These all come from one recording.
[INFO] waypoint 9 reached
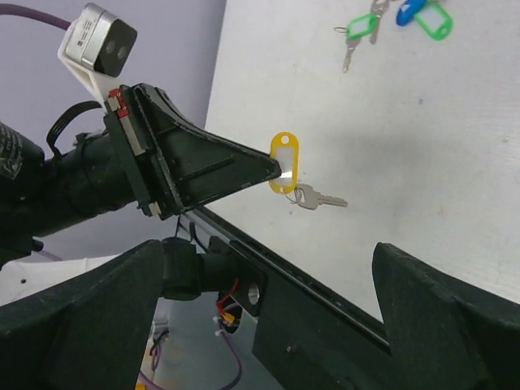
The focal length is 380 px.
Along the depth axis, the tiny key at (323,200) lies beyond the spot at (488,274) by 170 mm.
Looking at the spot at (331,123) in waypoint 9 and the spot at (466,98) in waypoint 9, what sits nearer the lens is the spot at (466,98) in waypoint 9.
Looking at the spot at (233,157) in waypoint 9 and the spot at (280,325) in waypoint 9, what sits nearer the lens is the spot at (233,157) in waypoint 9.
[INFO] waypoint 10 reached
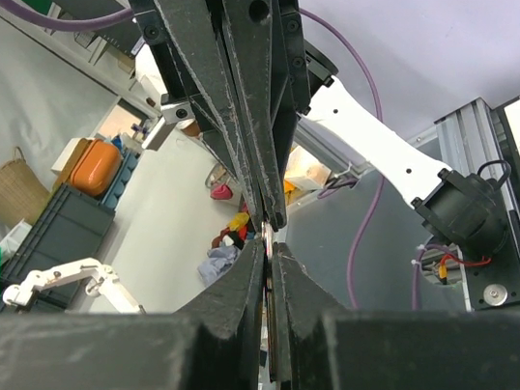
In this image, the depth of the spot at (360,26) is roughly 614 mm.
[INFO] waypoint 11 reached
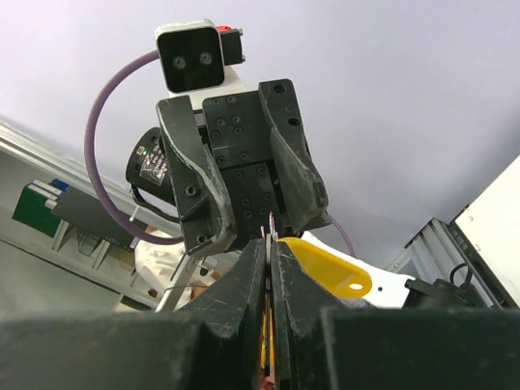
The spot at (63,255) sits 3010 mm from the camera.
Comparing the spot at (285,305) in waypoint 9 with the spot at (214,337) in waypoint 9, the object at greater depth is the spot at (214,337) in waypoint 9.
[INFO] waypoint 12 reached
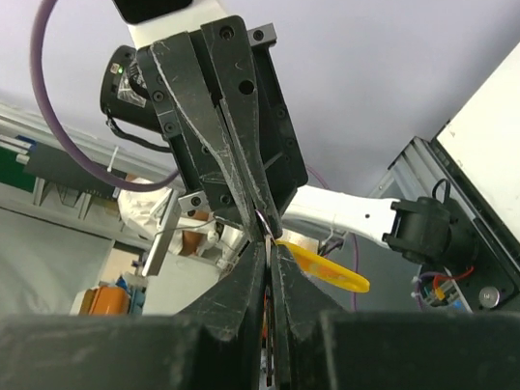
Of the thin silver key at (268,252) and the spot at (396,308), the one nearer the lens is the thin silver key at (268,252).
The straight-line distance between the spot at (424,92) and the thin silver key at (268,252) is 692 mm.
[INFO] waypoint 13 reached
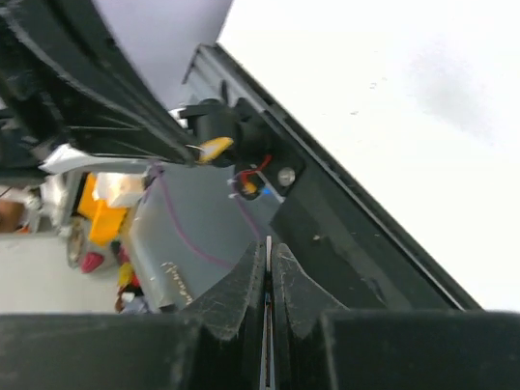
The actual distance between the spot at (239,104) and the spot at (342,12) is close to 235 mm.
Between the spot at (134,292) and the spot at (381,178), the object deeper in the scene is the spot at (134,292).
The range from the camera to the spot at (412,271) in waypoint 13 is 438 mm.
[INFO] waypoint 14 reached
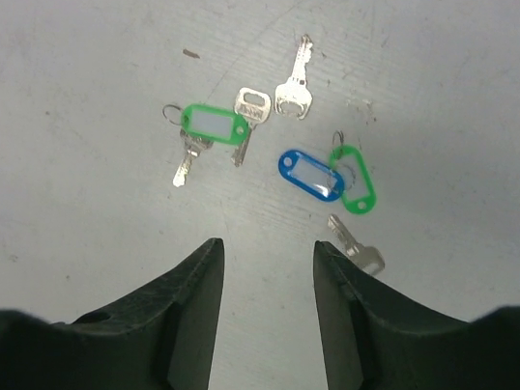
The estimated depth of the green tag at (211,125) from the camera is 268 mm.
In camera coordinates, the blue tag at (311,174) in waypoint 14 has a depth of 259 mm.
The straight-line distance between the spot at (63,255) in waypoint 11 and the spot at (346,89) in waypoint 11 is 2968 mm.
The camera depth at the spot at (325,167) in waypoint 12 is 809 mm.
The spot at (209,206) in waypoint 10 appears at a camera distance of 2854 mm.
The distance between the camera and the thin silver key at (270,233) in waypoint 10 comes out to 143 mm.
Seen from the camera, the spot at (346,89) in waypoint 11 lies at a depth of 659 mm.
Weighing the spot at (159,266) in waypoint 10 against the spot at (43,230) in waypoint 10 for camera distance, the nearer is the spot at (43,230) in waypoint 10.
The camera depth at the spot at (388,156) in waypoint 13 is 463 mm.
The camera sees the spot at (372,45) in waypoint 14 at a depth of 237 mm.
